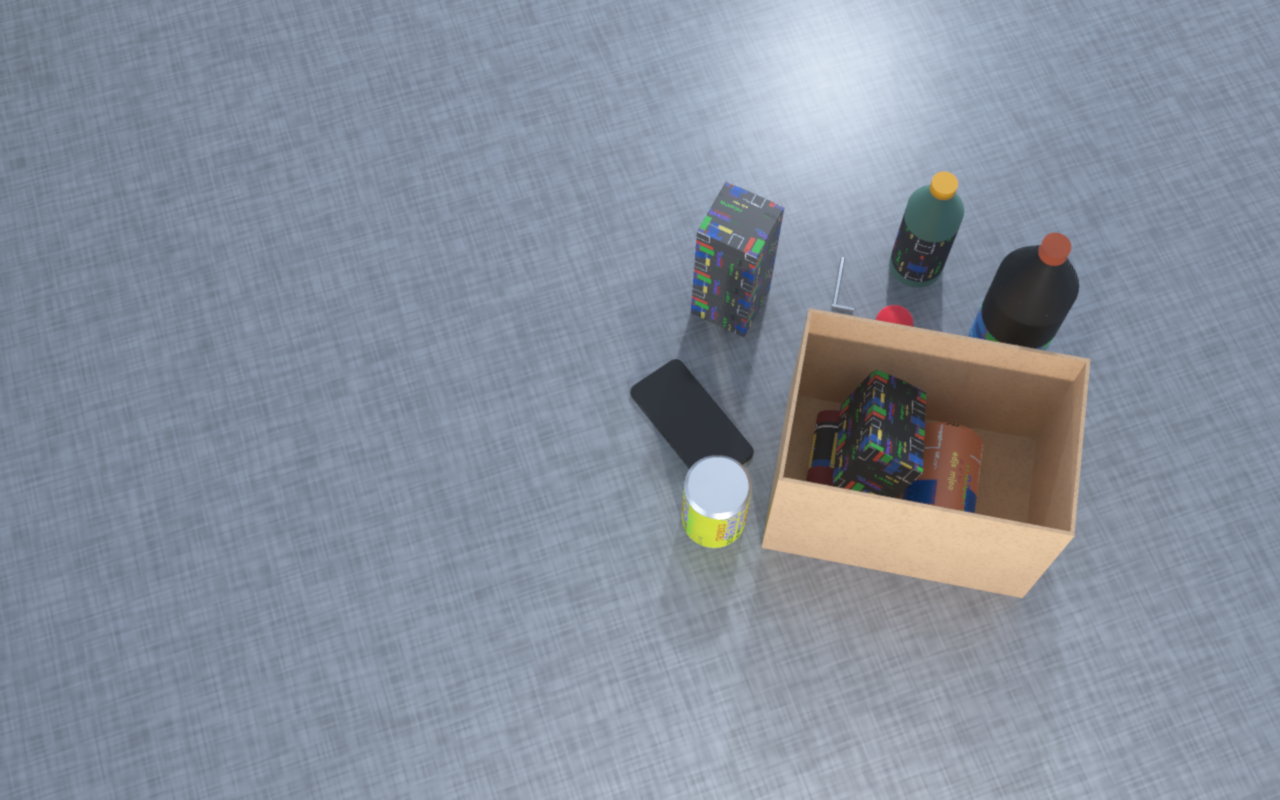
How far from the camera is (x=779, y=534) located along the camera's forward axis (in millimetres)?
1692

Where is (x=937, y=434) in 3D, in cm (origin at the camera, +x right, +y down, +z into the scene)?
(33.5, 3.9, 171.3)

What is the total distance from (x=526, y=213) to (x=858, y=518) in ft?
2.01

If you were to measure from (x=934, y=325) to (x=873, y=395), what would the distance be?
22.1 cm

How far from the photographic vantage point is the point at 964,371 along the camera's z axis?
65.93 inches

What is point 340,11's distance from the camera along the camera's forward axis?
80.51 inches

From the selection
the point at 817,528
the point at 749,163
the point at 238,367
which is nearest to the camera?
the point at 817,528

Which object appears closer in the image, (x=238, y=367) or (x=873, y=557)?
(x=873, y=557)

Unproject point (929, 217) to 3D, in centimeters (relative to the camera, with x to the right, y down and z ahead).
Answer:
(33.3, -21.0, 174.9)

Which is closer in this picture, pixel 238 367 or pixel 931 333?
pixel 931 333

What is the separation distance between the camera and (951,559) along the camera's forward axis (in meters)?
1.65

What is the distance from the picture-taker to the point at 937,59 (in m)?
2.02

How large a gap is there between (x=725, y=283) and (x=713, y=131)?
30.4 cm

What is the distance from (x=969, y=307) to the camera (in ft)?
6.13

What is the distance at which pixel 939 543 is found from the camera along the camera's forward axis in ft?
5.30

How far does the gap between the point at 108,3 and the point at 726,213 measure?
94.6 cm

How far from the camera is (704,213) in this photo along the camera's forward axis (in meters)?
1.92
